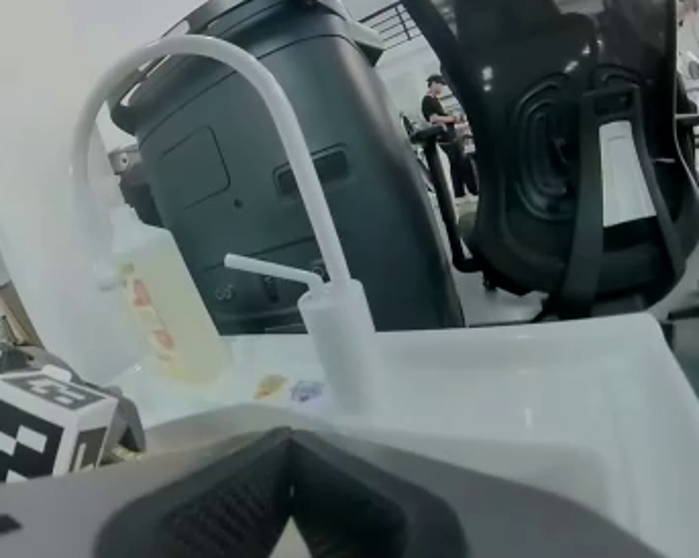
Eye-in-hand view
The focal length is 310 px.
Figure out whether point (178, 84) or point (333, 339) is nearer the camera.
a) point (178, 84) b) point (333, 339)
b
When you look at this picture and think about how far things are from the camera, which would you say is nearer, point (510, 45) or point (534, 428)?
a) point (534, 428) b) point (510, 45)
a
How far is point (453, 396) from me, looking through this camera?
a) 89.8 centimeters b) 47.2 centimeters c) 24.8 centimeters
c
how far apart point (547, 102) and point (453, 361)
a) 48.1 centimeters b) 92.4 centimeters
a
How far is point (453, 361) from me, looking through this camera?
a) 12.8 centimeters b) 27.6 centimeters
b
Give me the depth of point (547, 102).
a) 89.8 centimeters b) 45.3 centimeters c) 63.7 centimeters d) 126.4 centimeters
b
need distance point (333, 339) to point (510, 45)
a) 86.4 centimeters b) 53.8 centimeters
b
I want to know how far point (178, 84) is from point (453, 396).
a) 128.2 centimeters b) 64.5 centimeters c) 32.4 centimeters
b
